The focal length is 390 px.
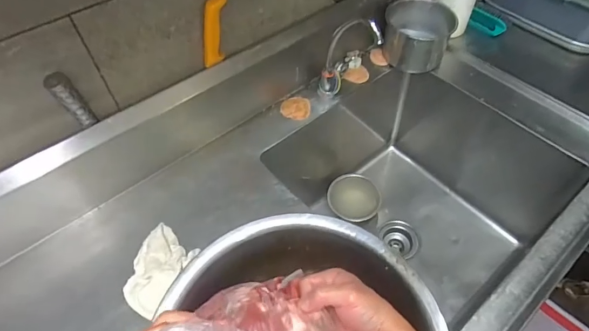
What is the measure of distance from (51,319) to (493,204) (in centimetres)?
109.8

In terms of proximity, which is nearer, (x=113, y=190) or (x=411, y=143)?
(x=113, y=190)

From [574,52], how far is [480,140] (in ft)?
1.05

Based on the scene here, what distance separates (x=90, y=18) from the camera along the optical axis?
60.7 centimetres

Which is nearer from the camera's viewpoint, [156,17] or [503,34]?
[156,17]

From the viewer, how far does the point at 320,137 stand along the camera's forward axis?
114.8 cm

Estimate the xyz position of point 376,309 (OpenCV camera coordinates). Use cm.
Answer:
(9.0, 15.7, 42.8)

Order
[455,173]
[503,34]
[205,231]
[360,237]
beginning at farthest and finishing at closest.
[455,173], [503,34], [205,231], [360,237]

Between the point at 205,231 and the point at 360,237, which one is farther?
the point at 205,231

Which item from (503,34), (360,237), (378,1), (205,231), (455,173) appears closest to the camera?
(360,237)

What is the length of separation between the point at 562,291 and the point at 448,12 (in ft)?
2.90

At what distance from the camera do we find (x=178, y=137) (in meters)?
0.86

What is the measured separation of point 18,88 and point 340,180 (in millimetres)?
797

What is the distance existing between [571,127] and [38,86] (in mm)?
1055

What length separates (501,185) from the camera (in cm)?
108.1

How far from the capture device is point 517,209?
1.06 metres

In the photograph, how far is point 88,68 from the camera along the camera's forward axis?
647mm

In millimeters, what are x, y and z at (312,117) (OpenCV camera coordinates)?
(45, -114, 941)

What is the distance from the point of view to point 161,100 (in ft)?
2.53

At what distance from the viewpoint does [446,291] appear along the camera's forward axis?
1.01 meters

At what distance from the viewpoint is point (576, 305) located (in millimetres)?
1117

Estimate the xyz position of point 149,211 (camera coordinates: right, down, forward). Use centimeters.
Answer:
(-28.6, 9.1, 79.6)

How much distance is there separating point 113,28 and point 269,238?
0.42m
